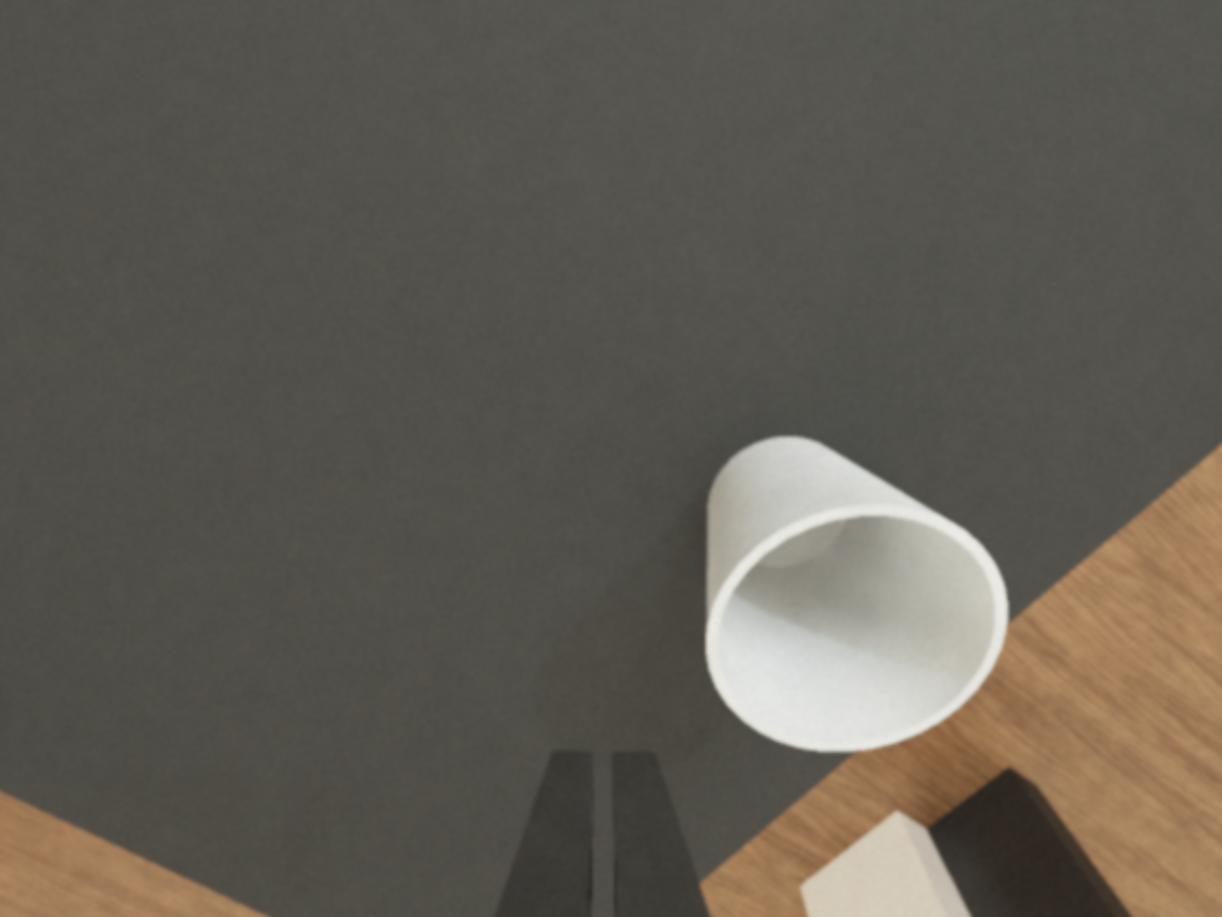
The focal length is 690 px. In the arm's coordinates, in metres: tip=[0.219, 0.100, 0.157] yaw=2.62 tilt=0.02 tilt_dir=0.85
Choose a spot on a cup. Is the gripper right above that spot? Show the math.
Cup: pixel (840, 602)
Where the gripper would land: (606, 420)
Error right in the image ≈ 0.093 m
Error up in the image ≈ -0.063 m
Image right, in the arm's axes = (cos(yaw), sin(yaw)) = (cos(2.62), sin(2.62)) = (-0.867, 0.498)
Image up, in the arm's axes = (-sin(yaw), cos(yaw)) = (-0.498, -0.867)
Move = error right × image right + error up × image up = 0.093 × (-0.867, 0.498) + (-0.063) × (-0.498, -0.867) = (-0.049, 0.101) m
Target = tip + move = (0.219, 0.100) + (-0.049, 0.101) = (0.170, 0.201) m
Length of the move = √((-0.049)² + 0.101²) = 0.112 m
Lined up (within 0.02 m)? 0.112 ≥ 0.02, so no
